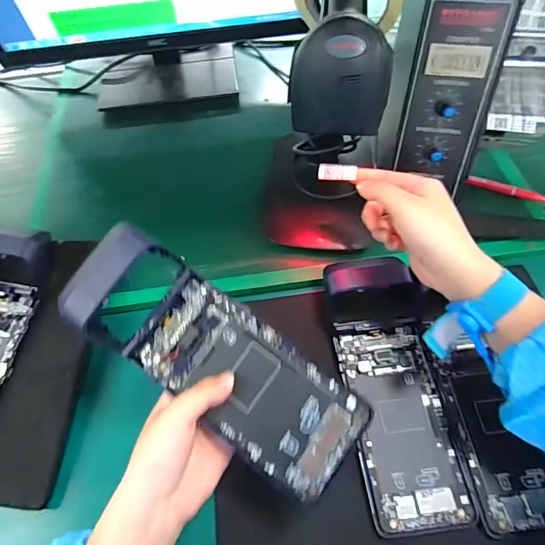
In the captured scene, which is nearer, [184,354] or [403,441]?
[184,354]

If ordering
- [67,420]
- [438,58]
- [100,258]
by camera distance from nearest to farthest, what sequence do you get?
[100,258] → [438,58] → [67,420]

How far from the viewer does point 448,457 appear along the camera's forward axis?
14.21 inches

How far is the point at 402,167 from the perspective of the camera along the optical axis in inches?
15.67

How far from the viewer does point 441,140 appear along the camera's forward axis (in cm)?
38.3

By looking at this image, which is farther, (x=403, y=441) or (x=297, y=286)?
(x=297, y=286)

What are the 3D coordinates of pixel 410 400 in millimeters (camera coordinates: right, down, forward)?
(119, 110, 382)

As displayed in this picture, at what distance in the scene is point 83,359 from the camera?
1.284ft

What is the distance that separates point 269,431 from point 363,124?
0.739 feet

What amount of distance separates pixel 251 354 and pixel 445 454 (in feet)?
0.626

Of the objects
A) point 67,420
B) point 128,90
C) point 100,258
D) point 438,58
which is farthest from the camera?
point 128,90

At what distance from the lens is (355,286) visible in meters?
0.398

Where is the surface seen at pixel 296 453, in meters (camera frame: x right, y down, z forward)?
(0.015, 0.118, 0.288)

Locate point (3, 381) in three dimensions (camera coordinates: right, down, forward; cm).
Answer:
(-25.0, 10.0, 38.3)

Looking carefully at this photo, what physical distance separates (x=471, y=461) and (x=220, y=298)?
24.4cm

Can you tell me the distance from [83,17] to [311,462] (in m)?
0.571

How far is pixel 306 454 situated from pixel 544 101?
1.187 ft

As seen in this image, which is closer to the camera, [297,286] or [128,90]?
[297,286]

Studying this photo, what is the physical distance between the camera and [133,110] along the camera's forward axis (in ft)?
2.051

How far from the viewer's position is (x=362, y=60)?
0.270 metres

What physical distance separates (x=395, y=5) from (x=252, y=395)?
0.339m

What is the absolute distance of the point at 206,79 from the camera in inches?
25.72

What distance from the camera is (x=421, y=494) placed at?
34.8 centimetres
